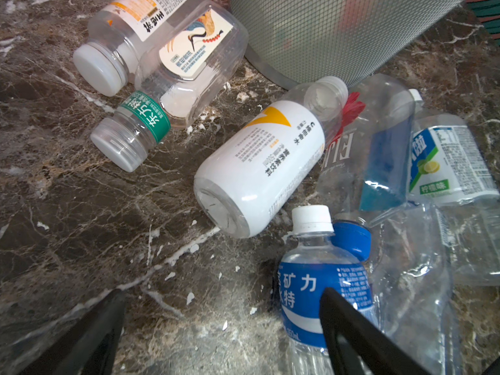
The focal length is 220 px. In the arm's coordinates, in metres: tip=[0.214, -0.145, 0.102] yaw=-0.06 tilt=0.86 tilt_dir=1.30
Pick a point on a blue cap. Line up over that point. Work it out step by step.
Blue cap: at (351, 238)
Going straight down, the gripper lands at: (191, 284)
Offset right in the image ≈ 0.124 m
Offset up in the image ≈ 0.033 m
Image right, in the arm's axes = (cos(yaw), sin(yaw)) = (cos(-0.06), sin(-0.06)) = (0.998, -0.060)
Image up, in the arm's axes = (-sin(yaw), cos(yaw)) = (0.060, 0.998)
Move = offset right × image right + offset up × image up = 0.124 × (0.998, -0.060) + 0.033 × (0.060, 0.998) = (0.126, 0.025) m
Goal = tip + move = (0.214, -0.145) + (0.126, 0.025) = (0.340, -0.120) m
Distance to move = √(0.126² + 0.025²) = 0.128 m
Lined up to begin with (within 0.02 m)? 0.128 ≥ 0.02, so no
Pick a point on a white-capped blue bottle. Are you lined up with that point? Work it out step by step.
White-capped blue bottle: at (317, 266)
Going straight down, the gripper lands at: (191, 284)
Offset right in the image ≈ 0.079 m
Offset up in the image ≈ 0.013 m
Image right, in the arm's axes = (cos(yaw), sin(yaw)) = (cos(-0.06), sin(-0.06)) = (0.998, -0.060)
Image up, in the arm's axes = (-sin(yaw), cos(yaw)) = (0.060, 0.998)
Move = offset right × image right + offset up × image up = 0.079 × (0.998, -0.060) + 0.013 × (0.060, 0.998) = (0.080, 0.008) m
Goal = tip + move = (0.214, -0.145) + (0.080, 0.008) = (0.294, -0.137) m
Distance to move = √(0.080² + 0.008²) = 0.080 m
Lined up (within 0.02 m)? 0.080 ≥ 0.02, so no
